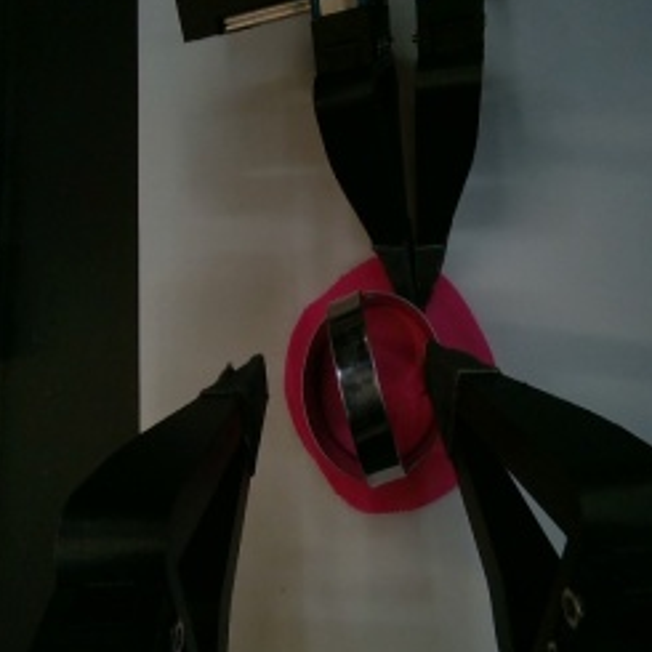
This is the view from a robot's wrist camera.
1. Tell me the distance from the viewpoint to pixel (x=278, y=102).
19.6 centimeters
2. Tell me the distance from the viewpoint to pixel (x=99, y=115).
21.3 centimeters
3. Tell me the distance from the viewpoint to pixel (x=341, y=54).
13.7 centimeters
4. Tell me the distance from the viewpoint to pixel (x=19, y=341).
21.4 centimeters
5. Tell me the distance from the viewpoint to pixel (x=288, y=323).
18.7 centimeters
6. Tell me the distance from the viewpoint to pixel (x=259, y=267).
19.1 centimeters
